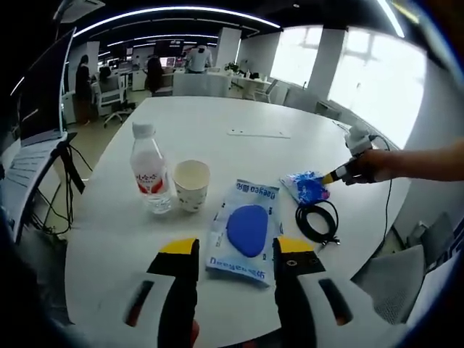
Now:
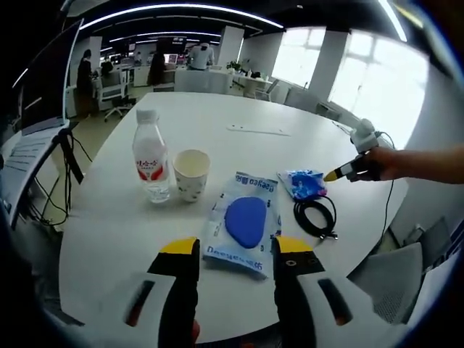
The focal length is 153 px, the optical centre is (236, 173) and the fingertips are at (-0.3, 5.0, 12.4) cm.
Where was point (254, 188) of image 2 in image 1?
[256, 196]
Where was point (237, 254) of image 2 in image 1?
[239, 264]
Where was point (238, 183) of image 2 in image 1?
[239, 191]
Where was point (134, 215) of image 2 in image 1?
[136, 227]
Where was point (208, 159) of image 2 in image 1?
[208, 170]
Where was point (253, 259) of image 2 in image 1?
[256, 268]
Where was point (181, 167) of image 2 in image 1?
[181, 180]
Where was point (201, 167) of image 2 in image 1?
[201, 179]
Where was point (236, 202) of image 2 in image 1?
[238, 211]
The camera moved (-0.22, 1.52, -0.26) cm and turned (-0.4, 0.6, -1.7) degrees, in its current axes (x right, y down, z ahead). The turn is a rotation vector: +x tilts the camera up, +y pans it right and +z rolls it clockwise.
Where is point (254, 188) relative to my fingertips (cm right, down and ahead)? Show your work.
In image 1: (256, 196)
Lens distortion: small
With the camera's turn undone = (256, 196) rotated by (0.4, -0.6, 1.7) degrees = (254, 195)
Shift in y = 195 − 188 = 7 px, too small to triangulate
Depth by eye ≈ 32.9 cm
Right of the camera ≈ 3.9 cm
Down from the camera ≈ 3.4 cm
From the fingertips = (right, down, depth) − fingertips = (3.9, 3.4, 32.9) − (-0.3, 5.0, 12.4) = (4.2, -1.6, 20.5) cm
Would closing now pinch that exact spot? no
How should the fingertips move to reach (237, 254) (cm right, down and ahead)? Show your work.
In image 1: (239, 264)
Lens distortion: too large to triangulate
Depth by eye ≈ 20.8 cm
Right of the camera ≈ 0.1 cm
Down from the camera ≈ 12.3 cm
From the fingertips = (right, down, depth) − fingertips = (0.1, 12.3, 20.8) − (-0.3, 5.0, 12.4) = (0.4, 7.3, 8.4) cm
Would closing now pinch that exact spot? no
